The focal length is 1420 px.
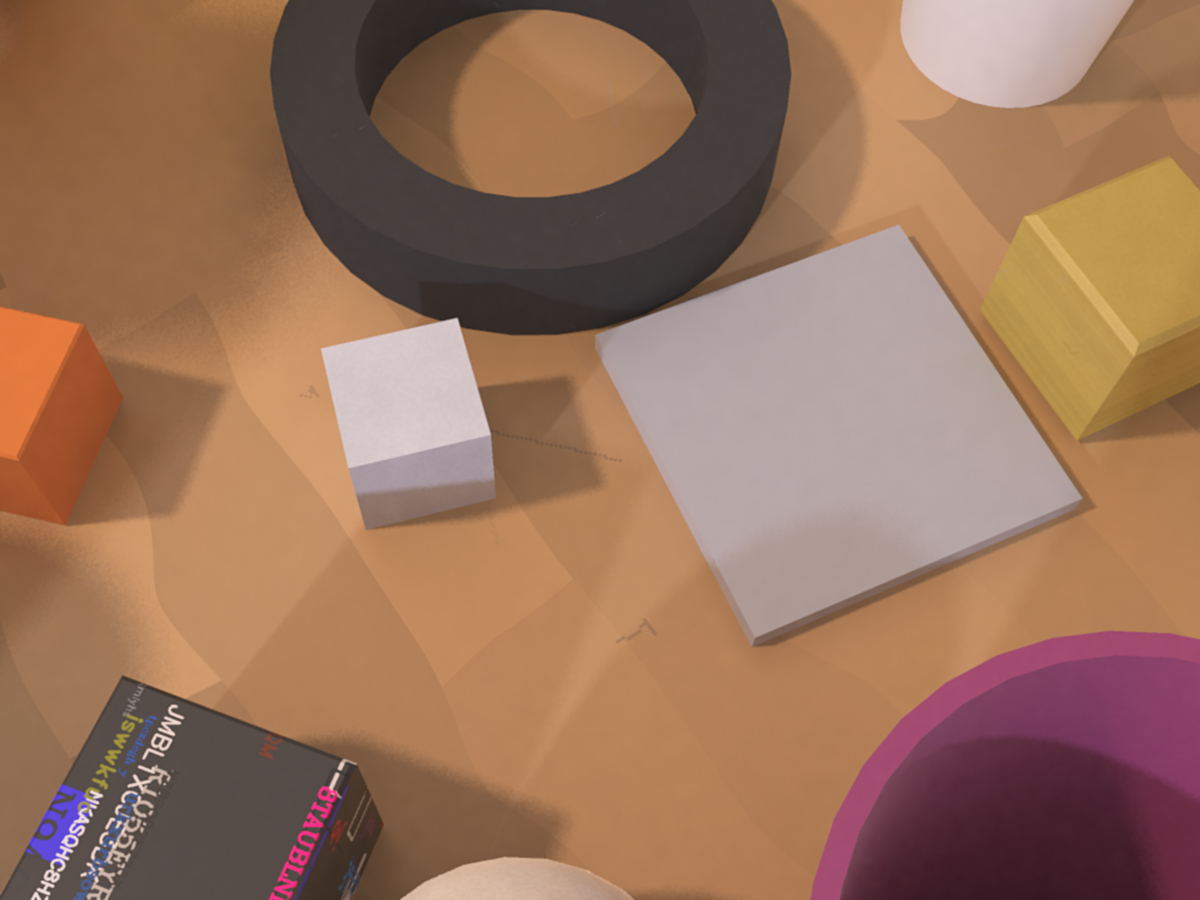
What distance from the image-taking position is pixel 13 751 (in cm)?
25.4

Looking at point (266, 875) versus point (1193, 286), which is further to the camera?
point (1193, 286)

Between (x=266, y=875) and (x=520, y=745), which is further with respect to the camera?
(x=520, y=745)

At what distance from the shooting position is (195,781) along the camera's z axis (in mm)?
212

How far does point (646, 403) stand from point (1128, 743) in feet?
0.423

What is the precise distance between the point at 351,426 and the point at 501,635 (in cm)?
4.8

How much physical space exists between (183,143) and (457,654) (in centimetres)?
13.9

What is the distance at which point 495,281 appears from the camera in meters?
0.282

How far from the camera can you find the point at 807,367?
0.291 m

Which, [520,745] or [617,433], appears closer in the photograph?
[520,745]

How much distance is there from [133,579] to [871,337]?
6.12 inches

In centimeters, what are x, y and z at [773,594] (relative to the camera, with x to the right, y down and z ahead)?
(3.3, 2.7, 26.7)

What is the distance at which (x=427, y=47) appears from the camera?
0.336 metres

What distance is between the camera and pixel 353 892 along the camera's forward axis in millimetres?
243

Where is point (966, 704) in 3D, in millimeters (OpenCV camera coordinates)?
(42, 29, 161)

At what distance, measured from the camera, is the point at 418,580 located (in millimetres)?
272

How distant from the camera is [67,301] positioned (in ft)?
0.984
